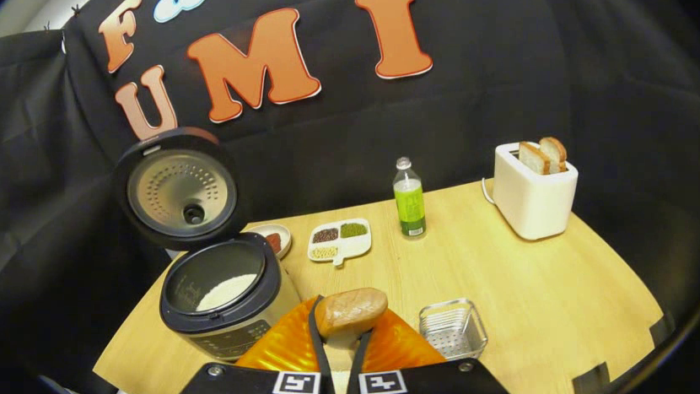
Operator: I want to know how far pixel x=339, y=55 is from the camera.
[A] 342mm
[B] 660mm
Robot: [B] 660mm
Operator: Tell me how far into the scene pixel x=162, y=89 sits, measured from the camera.
[A] 681mm
[B] 2740mm
[C] 1366mm
Robot: [A] 681mm
Operator: What's the camera's distance to pixel x=411, y=376?
[A] 35mm
[B] 139mm
[C] 69mm
Robot: [C] 69mm
Operator: is pixel x=482, y=89 closer than 1000mm to the camera
[A] Yes
[B] No
Robot: [A] Yes
Operator: Which of these is closer to the viewer: pixel x=338, y=271 or pixel x=481, y=268?
[A] pixel x=481, y=268
[B] pixel x=338, y=271
Robot: [A] pixel x=481, y=268
Operator: How far does the camera sit from pixel x=537, y=318?
[A] 306mm
[B] 174mm
Robot: [A] 306mm
